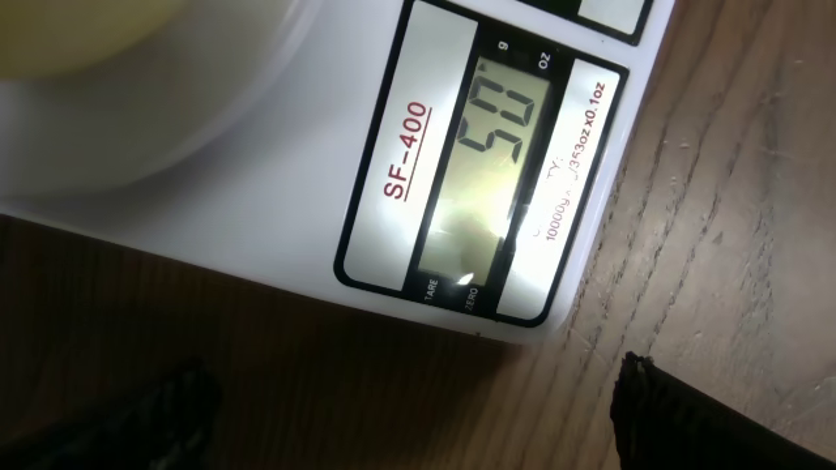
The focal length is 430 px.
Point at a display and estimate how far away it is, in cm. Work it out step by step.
Pixel: (506, 98)
Edges: (453, 280), (515, 70)
Size in pixels = √((515 - 453)² + (280 - 70)²) = 219 px
Physical size ≈ 5.2 cm
Depth = focal length · physical size / size in pixels = 430 · 5.2 / 219 = 10.2 cm
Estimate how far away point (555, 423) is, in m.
0.13
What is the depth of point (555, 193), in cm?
10.5
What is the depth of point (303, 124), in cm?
9.4
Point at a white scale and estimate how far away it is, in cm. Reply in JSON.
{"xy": [399, 193], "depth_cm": 9.9}
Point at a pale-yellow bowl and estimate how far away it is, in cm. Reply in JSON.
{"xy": [62, 34], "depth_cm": 7.3}
